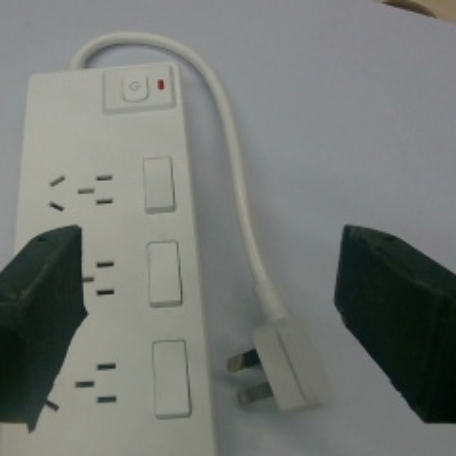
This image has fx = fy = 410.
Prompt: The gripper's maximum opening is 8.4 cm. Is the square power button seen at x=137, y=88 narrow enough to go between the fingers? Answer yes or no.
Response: Yes

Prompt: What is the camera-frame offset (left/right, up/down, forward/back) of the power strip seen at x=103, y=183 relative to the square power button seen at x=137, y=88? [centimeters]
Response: left: 1.5 / down: 5.3 / back: 1.9

